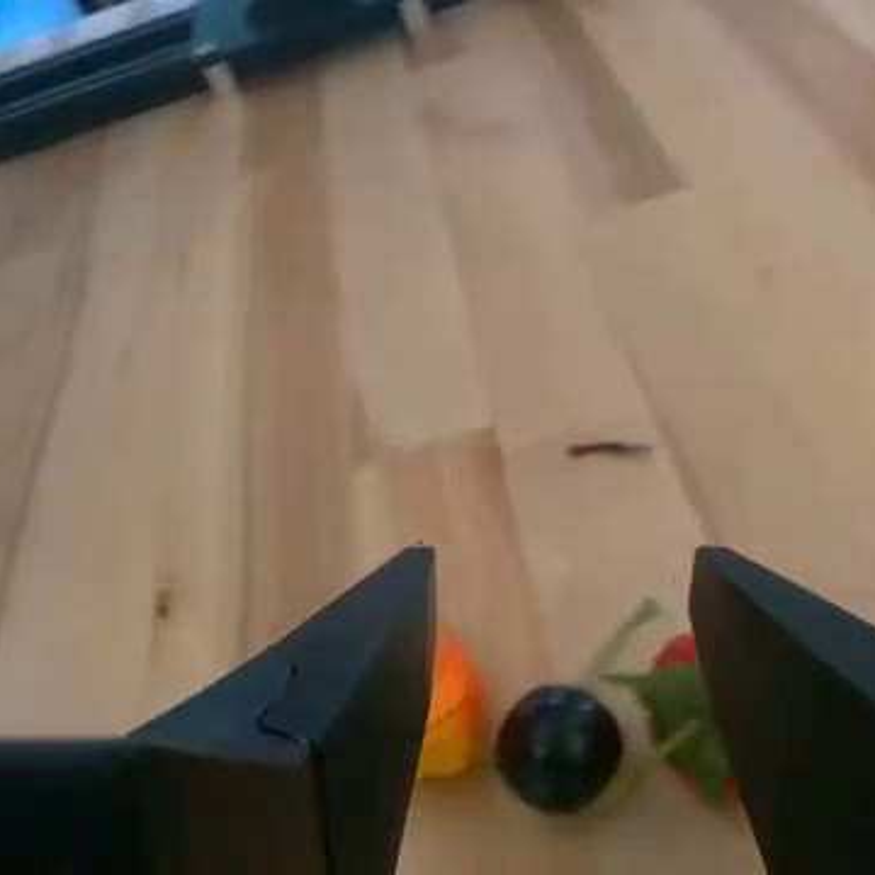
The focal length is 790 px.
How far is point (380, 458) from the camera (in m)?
0.233
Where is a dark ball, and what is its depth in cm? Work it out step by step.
Position in the image: (557, 742)
Edges: (514, 791), (602, 704)
Span in the image = √((602 − 514)² + (791 − 704)²) = 124 px
Real span ≈ 2.3 cm
Depth = focal length × real span ÷ span in the image = 790 × 2.3 ÷ 124 = 14.7 cm
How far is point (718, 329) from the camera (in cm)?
23.3
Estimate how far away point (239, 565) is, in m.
0.221
